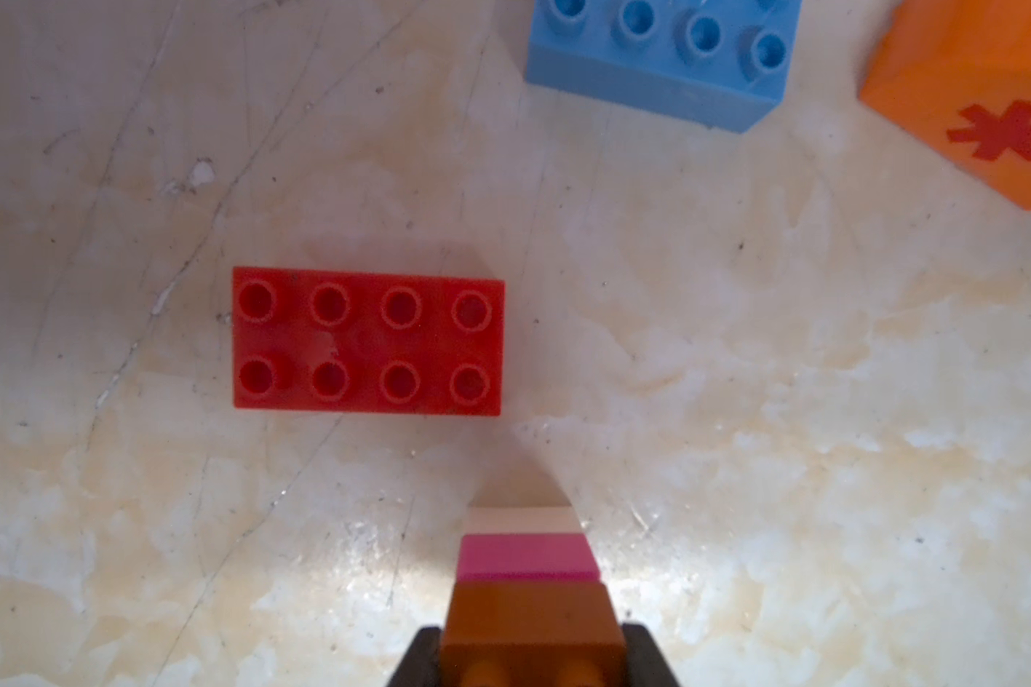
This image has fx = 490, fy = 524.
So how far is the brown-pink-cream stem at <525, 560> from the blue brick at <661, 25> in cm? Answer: Around 12.2 centimeters
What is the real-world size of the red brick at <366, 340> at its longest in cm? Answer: Around 6.3 centimeters
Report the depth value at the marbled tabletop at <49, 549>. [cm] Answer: Around 13.4 centimeters
